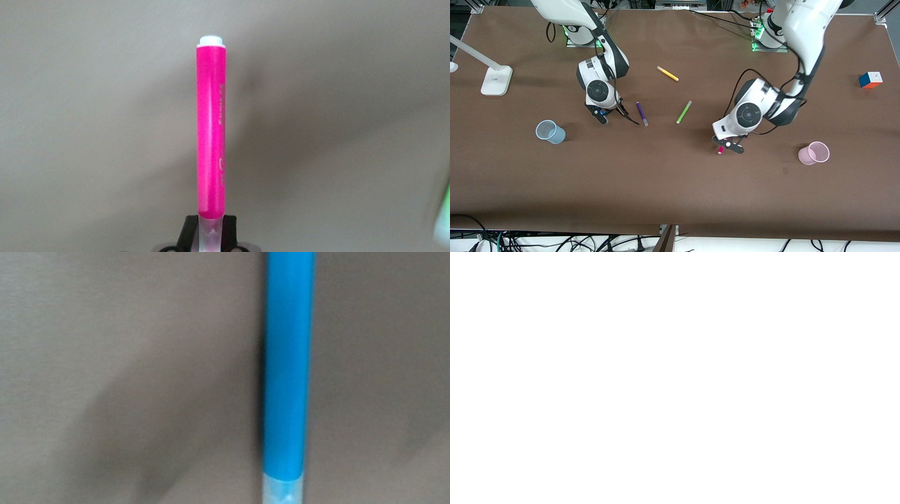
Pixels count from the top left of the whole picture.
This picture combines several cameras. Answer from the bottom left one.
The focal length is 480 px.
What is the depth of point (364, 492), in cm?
19.7
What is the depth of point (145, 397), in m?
0.166
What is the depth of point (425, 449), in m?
0.199
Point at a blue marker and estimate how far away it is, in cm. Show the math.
Pixel: (289, 389)
Endpoints: (261, 380), (307, 381)
Apparent span = √((307 − 261)² + (381 − 380)²) = 46 px
Actual span ≈ 1.6 cm
Depth = focal length × actual span / apparent span = 480 × 1.6 / 46 = 16.7 cm
